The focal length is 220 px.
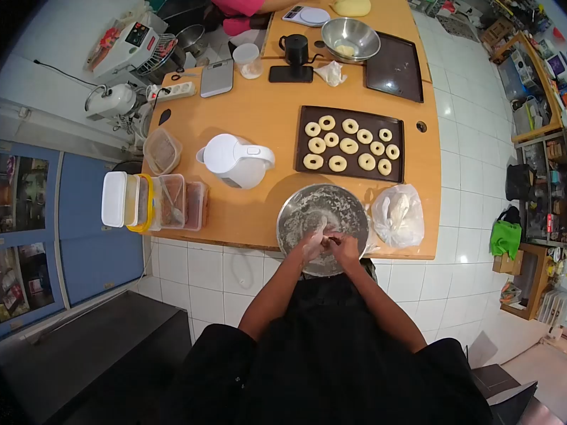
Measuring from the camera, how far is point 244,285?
1477mm

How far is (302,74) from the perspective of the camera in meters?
0.712

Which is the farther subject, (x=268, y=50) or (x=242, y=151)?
(x=268, y=50)

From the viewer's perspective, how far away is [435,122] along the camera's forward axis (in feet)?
2.109

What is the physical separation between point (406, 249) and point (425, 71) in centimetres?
75.6

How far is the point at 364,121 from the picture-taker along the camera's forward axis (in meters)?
0.676

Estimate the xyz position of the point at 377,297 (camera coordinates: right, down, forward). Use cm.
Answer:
(21.0, 19.1, 43.2)

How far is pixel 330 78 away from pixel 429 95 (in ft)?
1.351

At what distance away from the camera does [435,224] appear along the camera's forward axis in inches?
25.59

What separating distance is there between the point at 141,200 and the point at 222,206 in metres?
0.288

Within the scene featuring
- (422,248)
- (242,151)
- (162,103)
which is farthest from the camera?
(162,103)

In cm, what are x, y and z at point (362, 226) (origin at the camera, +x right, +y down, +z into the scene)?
(23.3, 4.0, 61.2)

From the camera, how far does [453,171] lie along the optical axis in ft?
4.245

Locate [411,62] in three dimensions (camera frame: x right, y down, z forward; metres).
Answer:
(0.519, -0.644, 0.634)

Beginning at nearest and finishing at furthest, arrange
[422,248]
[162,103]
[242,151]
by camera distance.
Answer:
[242,151] → [422,248] → [162,103]

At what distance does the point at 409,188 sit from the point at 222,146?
603 millimetres

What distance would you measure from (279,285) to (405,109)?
739 mm

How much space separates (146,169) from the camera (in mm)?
732

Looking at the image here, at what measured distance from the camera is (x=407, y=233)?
60.0cm

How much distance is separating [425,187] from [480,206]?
126.0 centimetres

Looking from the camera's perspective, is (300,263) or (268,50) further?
(268,50)

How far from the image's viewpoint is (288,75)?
70.2 centimetres

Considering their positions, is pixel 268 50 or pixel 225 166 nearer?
pixel 225 166
